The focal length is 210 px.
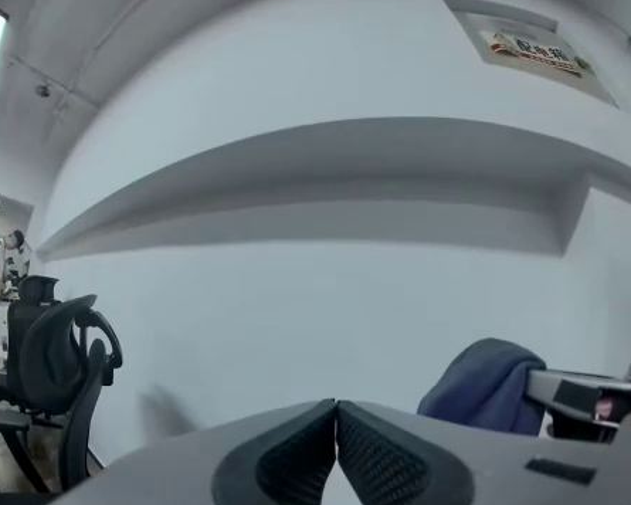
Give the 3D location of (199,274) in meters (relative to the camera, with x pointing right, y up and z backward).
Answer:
(-0.334, -0.054, -0.580)

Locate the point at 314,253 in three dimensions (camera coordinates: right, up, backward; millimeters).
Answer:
(-3, -1, -473)

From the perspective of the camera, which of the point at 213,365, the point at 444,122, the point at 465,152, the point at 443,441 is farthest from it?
the point at 213,365

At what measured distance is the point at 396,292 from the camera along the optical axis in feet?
1.281

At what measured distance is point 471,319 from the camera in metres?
0.326

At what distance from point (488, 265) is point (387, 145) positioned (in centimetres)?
30.0

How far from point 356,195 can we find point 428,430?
0.466 metres

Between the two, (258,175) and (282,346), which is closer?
(282,346)

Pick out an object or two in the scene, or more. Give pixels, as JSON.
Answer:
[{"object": "cloth", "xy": [485, 383]}]

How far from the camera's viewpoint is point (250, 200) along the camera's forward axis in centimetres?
57.8

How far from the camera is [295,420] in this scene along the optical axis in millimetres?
72

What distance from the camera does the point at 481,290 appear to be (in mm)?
335

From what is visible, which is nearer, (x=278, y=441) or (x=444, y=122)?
(x=278, y=441)

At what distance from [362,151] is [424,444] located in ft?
1.459

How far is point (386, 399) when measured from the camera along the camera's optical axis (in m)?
0.336

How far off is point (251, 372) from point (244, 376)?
0.026 meters

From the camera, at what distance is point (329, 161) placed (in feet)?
1.474

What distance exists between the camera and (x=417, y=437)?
0.172ft
